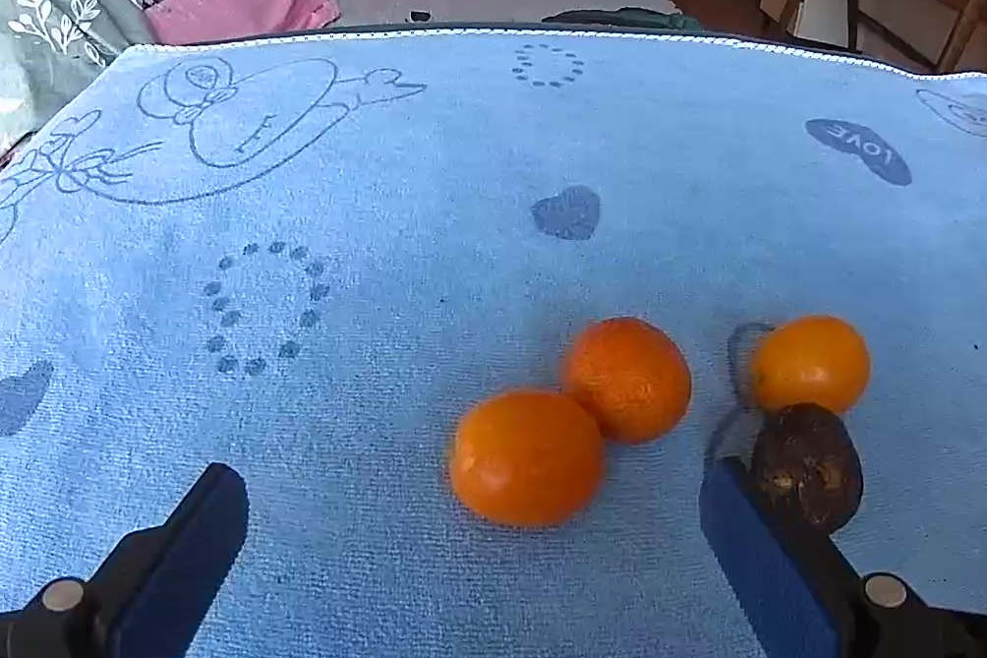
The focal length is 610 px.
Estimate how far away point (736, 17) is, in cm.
287.7
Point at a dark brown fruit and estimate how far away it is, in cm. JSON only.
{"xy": [804, 454], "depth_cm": 14.6}
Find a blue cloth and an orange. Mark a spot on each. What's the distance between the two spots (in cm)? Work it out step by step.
Blue cloth: pixel (274, 259), depth ≈ 23.2 cm
Orange: pixel (624, 370), depth ≈ 16.3 cm
Offset across the image ≈ 12.6 cm
Depth offset = 23.2 - 16.3 = 6.9 cm
Total distance = √(offset across the image² + depth offset²) = √(12.6² + 6.9²) = 14.4 cm
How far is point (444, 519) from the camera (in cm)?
16.0
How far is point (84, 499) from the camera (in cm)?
15.4
